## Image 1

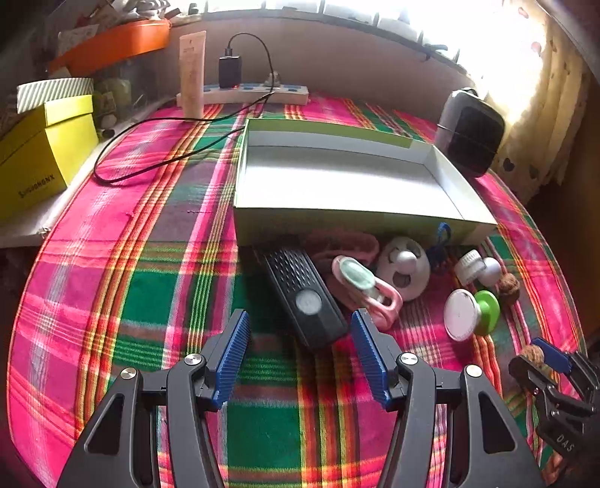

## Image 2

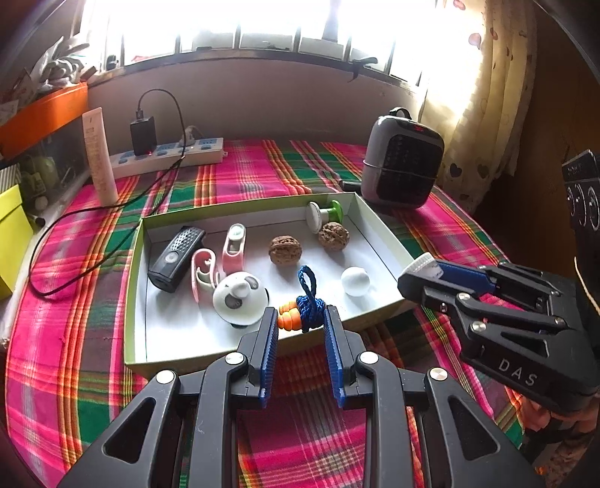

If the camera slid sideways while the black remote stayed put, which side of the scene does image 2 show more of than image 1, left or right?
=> right
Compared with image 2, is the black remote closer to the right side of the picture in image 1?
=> yes
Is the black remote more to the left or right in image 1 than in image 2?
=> right
